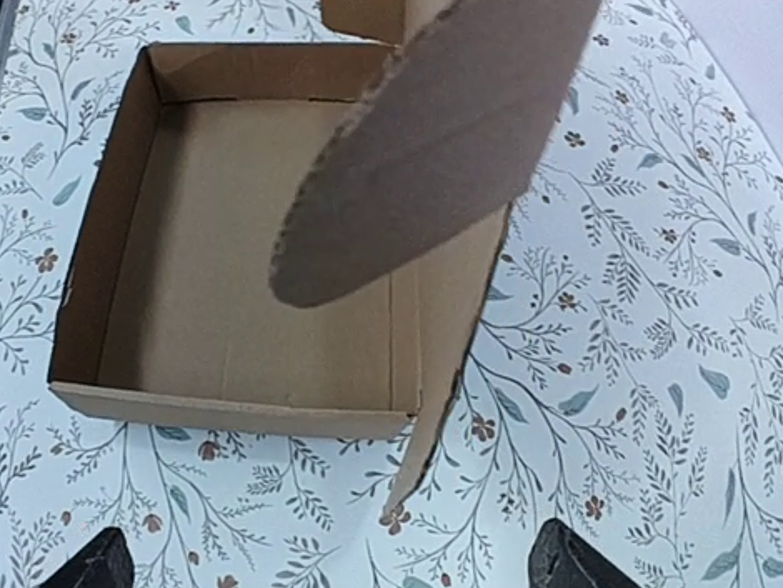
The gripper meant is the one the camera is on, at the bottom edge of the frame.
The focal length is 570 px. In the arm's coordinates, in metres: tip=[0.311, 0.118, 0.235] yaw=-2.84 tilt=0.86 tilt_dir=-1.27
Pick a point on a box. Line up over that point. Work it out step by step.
Box: pixel (379, 154)
Going straight down, the gripper lands at: (329, 527)
Gap right in the image ~ 0.011 m
Gap up in the image ~ 0.072 m
Image right, in the arm's axes = (cos(yaw), sin(yaw)) = (cos(-2.84), sin(-2.84)) = (-0.955, -0.297)
Image up, in the arm's axes = (-sin(yaw), cos(yaw)) = (0.297, -0.955)
Move = gap right * image right + gap up * image up = 0.011 * (-0.955, -0.297) + 0.072 * (0.297, -0.955) = (0.011, -0.072) m
Target = tip + move = (0.311, 0.118) + (0.011, -0.072) = (0.322, 0.046) m
Length of the move = sqrt(0.011**2 + (-0.072)**2) = 0.073 m
Already lined up (within 0.02 m)? 0.073 >= 0.02, so no
